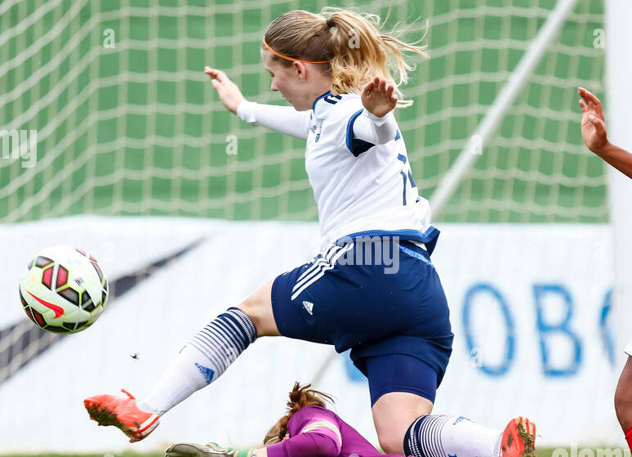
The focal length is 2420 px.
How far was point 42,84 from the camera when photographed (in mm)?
17739

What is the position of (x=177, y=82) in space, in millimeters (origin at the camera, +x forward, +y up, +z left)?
(18287, 1096, 1043)

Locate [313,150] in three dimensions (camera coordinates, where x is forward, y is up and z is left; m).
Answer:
(8.35, 0.27, 0.01)

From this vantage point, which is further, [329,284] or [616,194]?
[616,194]

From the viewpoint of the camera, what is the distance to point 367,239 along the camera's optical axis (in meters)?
8.04

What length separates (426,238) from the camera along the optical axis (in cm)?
833

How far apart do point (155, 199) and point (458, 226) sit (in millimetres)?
2416

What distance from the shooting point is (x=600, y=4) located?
754 inches

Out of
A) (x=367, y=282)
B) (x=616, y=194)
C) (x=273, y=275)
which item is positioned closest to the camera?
(x=367, y=282)

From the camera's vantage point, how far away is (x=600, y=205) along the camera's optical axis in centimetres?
1838

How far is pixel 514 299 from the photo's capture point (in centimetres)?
1654

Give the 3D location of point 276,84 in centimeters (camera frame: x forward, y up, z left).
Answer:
(870, 52, 14)

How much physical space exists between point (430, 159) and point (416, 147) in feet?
0.64

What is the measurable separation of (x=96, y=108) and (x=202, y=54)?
94 cm

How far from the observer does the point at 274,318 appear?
26.9ft

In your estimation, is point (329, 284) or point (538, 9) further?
point (538, 9)

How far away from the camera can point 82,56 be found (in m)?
17.8

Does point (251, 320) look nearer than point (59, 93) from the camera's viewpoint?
Yes

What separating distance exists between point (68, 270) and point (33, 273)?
0.12m

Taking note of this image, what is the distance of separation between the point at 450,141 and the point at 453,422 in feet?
36.2

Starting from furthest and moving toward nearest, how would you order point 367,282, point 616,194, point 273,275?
point 273,275, point 616,194, point 367,282

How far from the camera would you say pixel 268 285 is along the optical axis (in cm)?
845

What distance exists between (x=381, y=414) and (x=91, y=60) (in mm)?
10337
